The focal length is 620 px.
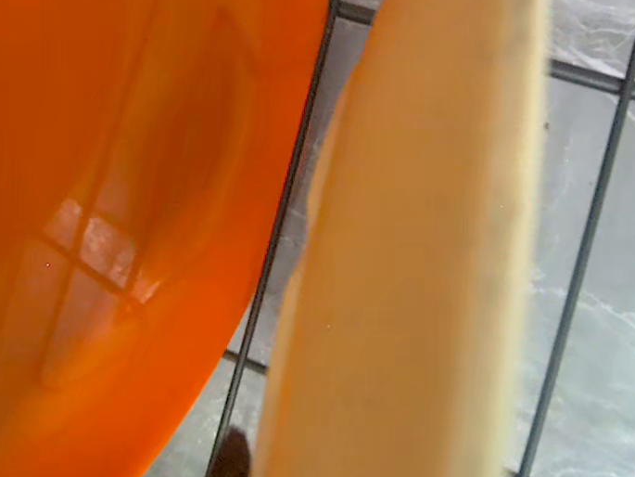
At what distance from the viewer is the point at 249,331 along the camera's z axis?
20.7 cm

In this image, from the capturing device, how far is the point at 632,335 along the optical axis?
19.3cm

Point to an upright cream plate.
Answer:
(427,192)

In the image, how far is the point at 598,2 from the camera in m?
0.181

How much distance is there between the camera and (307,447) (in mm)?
67

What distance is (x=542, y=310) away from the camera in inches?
7.71

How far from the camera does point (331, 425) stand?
64 millimetres
